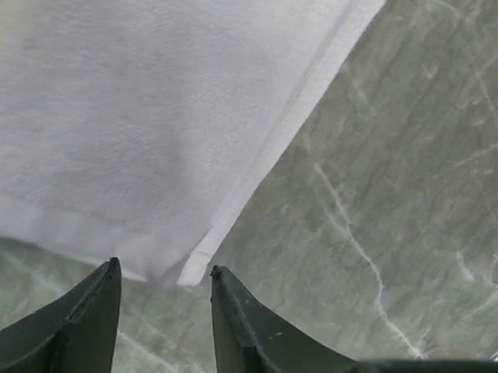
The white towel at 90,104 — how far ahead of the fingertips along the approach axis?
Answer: 29 millimeters
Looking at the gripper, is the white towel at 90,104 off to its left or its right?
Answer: Left
